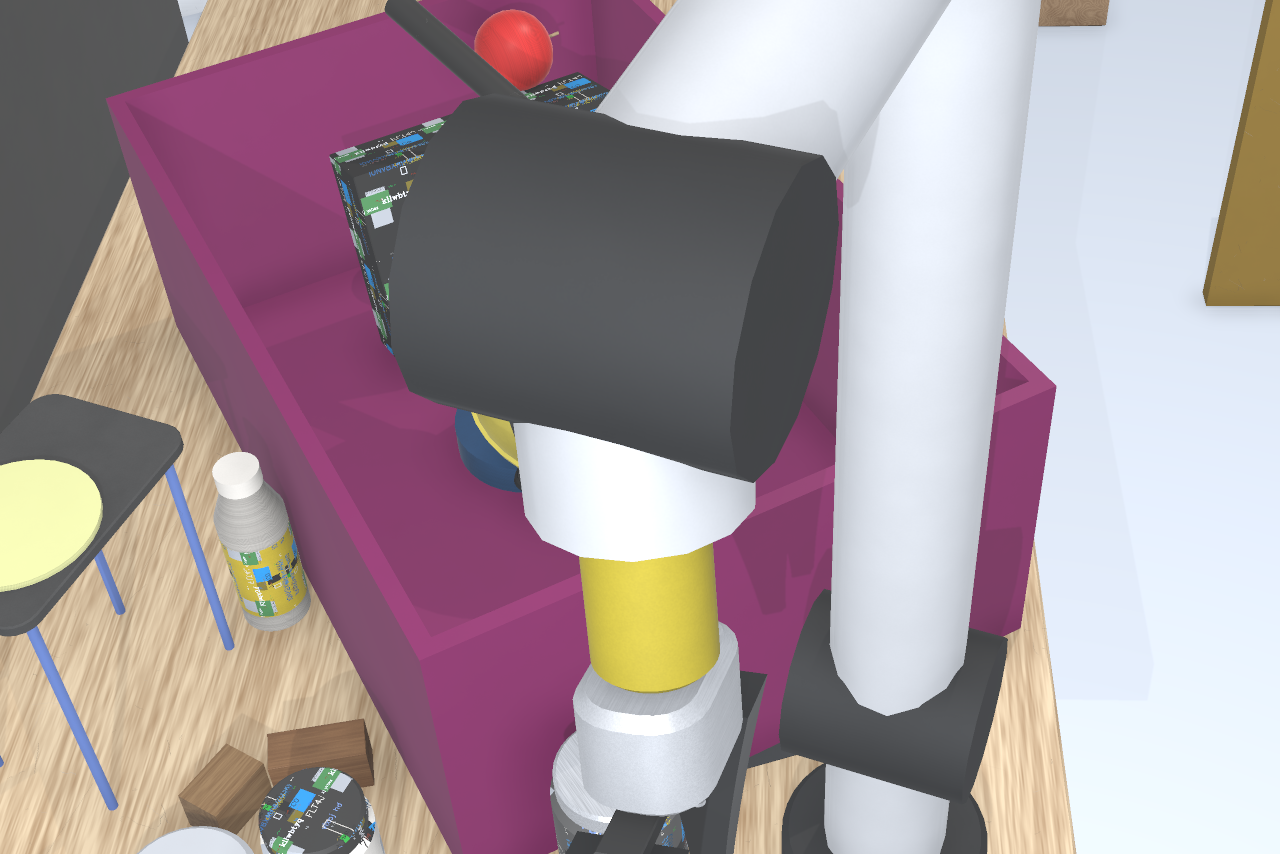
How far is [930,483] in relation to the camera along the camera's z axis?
0.78m

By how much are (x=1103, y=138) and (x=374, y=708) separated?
216.7 centimetres

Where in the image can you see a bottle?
[258, 545]

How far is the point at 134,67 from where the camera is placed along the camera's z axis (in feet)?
6.33

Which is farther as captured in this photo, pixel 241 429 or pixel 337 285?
pixel 337 285

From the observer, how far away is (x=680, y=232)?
1.481ft

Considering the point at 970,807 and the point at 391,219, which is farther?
the point at 391,219

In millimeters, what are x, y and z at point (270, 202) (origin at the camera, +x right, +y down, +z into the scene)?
(-293, -178, 1410)

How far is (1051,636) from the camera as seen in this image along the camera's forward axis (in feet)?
7.35

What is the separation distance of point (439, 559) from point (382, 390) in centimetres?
18.7

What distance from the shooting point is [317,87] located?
136.6 centimetres

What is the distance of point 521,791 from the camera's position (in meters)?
1.02

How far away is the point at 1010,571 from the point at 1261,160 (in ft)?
5.12

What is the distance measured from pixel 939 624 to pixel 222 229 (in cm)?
76.6

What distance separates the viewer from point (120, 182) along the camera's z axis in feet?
6.20

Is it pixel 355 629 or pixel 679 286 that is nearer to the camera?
pixel 679 286

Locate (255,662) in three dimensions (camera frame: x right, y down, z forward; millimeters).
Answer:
(-259, 158, 1196)

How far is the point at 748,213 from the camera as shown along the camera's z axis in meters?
0.45
